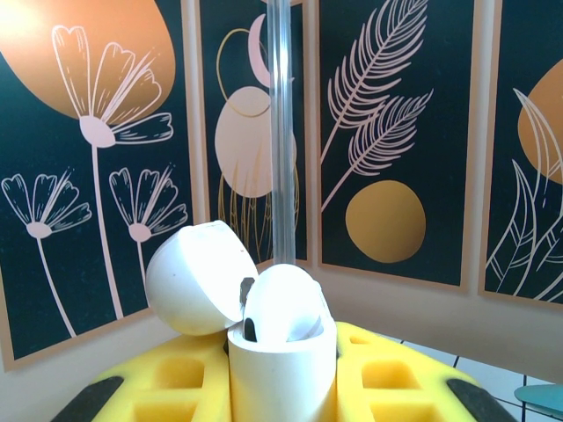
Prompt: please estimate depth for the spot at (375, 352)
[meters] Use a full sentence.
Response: The range from the camera to the spot at (375, 352) is 0.073 meters.

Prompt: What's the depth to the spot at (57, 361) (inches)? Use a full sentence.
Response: The camera is separated from the spot at (57, 361) by 19.2 inches.

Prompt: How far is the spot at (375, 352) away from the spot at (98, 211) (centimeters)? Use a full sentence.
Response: As the crow flies, the spot at (375, 352) to the spot at (98, 211) is 53.8 centimeters.

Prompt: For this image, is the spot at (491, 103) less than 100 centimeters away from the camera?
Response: Yep.

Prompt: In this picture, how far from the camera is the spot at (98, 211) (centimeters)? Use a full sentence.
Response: Along the camera's viewing axis, the spot at (98, 211) is 52.2 centimeters out.

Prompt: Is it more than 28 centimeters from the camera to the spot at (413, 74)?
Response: Yep.

